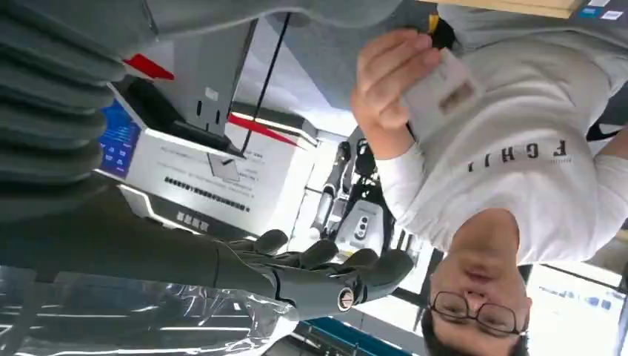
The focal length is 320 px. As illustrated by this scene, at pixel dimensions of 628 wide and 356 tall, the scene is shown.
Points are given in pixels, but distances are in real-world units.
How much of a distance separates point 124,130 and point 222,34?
19.917ft

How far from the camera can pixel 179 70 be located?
101.1 cm

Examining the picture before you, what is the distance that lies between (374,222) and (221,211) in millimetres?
4254

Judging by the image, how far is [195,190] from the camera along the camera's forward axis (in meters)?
5.754

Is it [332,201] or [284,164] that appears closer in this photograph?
[332,201]

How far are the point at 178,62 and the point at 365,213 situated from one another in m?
1.229

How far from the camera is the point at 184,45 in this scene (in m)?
1.010

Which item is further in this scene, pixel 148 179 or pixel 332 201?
pixel 148 179

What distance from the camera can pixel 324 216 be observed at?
6.555 feet

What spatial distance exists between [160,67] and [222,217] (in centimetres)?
474.9

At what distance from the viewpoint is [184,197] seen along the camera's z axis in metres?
5.798

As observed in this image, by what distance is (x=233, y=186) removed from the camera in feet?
18.261

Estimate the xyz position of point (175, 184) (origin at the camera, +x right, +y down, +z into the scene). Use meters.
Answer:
(-2.545, 0.074, 5.869)

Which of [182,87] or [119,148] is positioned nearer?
[182,87]

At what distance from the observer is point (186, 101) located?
3.251ft

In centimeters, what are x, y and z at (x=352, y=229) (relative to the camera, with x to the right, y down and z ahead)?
(21.8, 27.9, 182.1)

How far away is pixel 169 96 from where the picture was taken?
1014 millimetres
